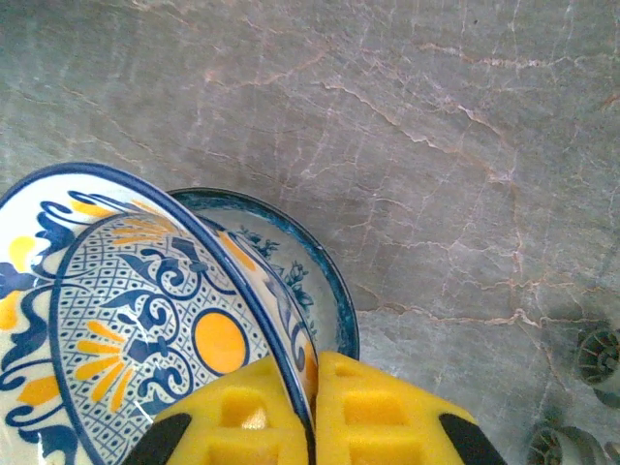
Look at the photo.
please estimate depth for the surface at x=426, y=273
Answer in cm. Approximately 19 centimetres
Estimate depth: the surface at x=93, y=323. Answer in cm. Approximately 13 centimetres
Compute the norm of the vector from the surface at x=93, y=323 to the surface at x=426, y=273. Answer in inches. Approximately 6 inches
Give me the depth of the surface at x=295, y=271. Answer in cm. Approximately 16 centimetres
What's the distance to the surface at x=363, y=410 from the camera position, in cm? Approximately 7 centimetres
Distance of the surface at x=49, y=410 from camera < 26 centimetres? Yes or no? Yes
